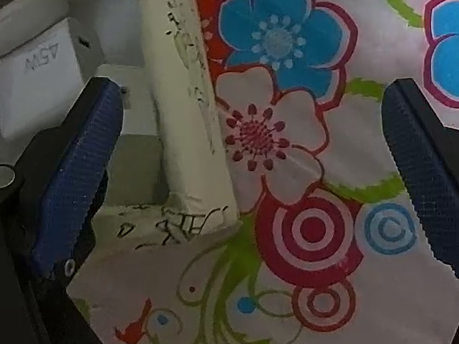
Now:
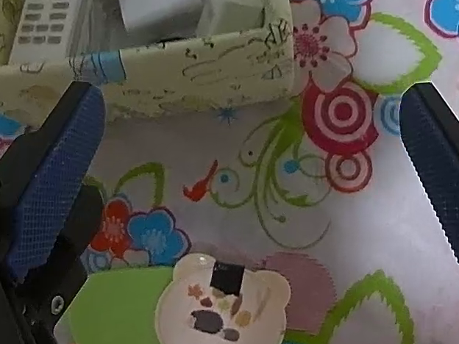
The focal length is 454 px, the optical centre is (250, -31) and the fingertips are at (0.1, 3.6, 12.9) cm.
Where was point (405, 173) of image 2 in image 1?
[400, 301]
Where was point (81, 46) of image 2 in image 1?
out of view
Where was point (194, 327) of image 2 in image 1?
out of view
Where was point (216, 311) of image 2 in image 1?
out of view
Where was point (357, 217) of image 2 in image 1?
out of view
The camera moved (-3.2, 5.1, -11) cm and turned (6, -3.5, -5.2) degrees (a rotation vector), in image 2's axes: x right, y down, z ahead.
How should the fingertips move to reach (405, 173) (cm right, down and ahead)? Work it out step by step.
Same point in image 1: (400, 301)
Lens distortion: too large to triangulate
Estimated depth: about 25.0 cm
Right of the camera: about 9.6 cm
Down from the camera: about 12.7 cm
From the fingertips = (right, down, depth) - fingertips = (9.6, 12.7, 25.0) - (0.1, 3.6, 12.9) = (9.5, 9.1, 12.1) cm
Between the fingers? no
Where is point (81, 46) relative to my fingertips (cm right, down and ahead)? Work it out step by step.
Same point in image 1: out of view, so can't triangulate
Estimated depth: about 27.2 cm
Right of the camera: about -10.8 cm
Down from the camera: about 4.9 cm
From the fingertips = (right, down, depth) - fingertips = (-10.8, 4.9, 27.2) - (0.1, 3.6, 12.9) = (-10.9, 1.3, 14.3) cm
Between the fingers? no
